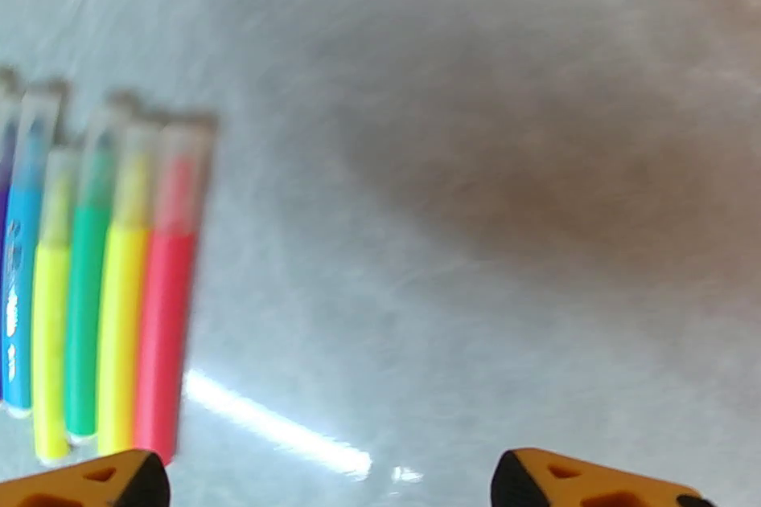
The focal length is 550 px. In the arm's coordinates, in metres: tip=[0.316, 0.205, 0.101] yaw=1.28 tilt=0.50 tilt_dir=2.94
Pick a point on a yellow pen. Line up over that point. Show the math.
Yellow pen: at (131, 205)
Going straight down, the gripper lands at: (337, 344)
Gap right in the picture ~ -0.071 m
Gap up in the picture ~ 0.049 m
Picture right, in the arm's axes = (cos(yaw), sin(yaw)) = (cos(1.28), sin(1.28)) = (0.287, 0.958)
Picture up, in the arm's axes = (-sin(yaw), cos(yaw)) = (-0.958, 0.287)
Move = gap right * picture right + gap up * picture up = -0.071 * (0.287, 0.958) + 0.049 * (-0.958, 0.287) = (-0.067, -0.054) m
New position = tip + move = (0.316, 0.205) + (-0.067, -0.054) = (0.249, 0.151) m
Length of the move = sqrt((-0.067)**2 + (-0.054)**2) = 0.086 m
Lined up before moving (within 0.02 m)? 0.086 >= 0.02, so no
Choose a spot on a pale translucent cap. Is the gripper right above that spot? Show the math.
Pale translucent cap: at (63, 161)
Going straight down, the gripper lands at: (337, 344)
Gap right in the picture ~ -0.100 m
Gap up in the picture ~ 0.065 m
Picture right, in the arm's axes = (cos(yaw), sin(yaw)) = (cos(1.28), sin(1.28)) = (0.287, 0.958)
Picture up, in the arm's axes = (-sin(yaw), cos(yaw)) = (-0.958, 0.287)
Move = gap right * picture right + gap up * picture up = -0.100 * (0.287, 0.958) + 0.065 * (-0.958, 0.287) = (-0.091, -0.077) m
New position = tip + move = (0.316, 0.205) + (-0.091, -0.077) = (0.225, 0.128) m
Length of the move = sqrt((-0.091)**2 + (-0.077)**2) = 0.119 m
Lined up (within 0.02 m)? 0.119 >= 0.02, so no
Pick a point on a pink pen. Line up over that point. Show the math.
Pink pen: at (185, 147)
Going straight down, the gripper lands at: (337, 344)
Gap right in the picture ~ -0.052 m
Gap up in the picture ~ 0.069 m
Picture right, in the arm's axes = (cos(yaw), sin(yaw)) = (cos(1.28), sin(1.28)) = (0.287, 0.958)
Picture up, in the arm's axes = (-sin(yaw), cos(yaw)) = (-0.958, 0.287)
Move = gap right * picture right + gap up * picture up = -0.052 * (0.287, 0.958) + 0.069 * (-0.958, 0.287) = (-0.081, -0.030) m
New position = tip + move = (0.316, 0.205) + (-0.081, -0.030) = (0.235, 0.175) m
Length of the move = sqrt((-0.081)**2 + (-0.030)**2) = 0.086 m
Lined up before moving (within 0.02 m)? 0.086 >= 0.02, so no
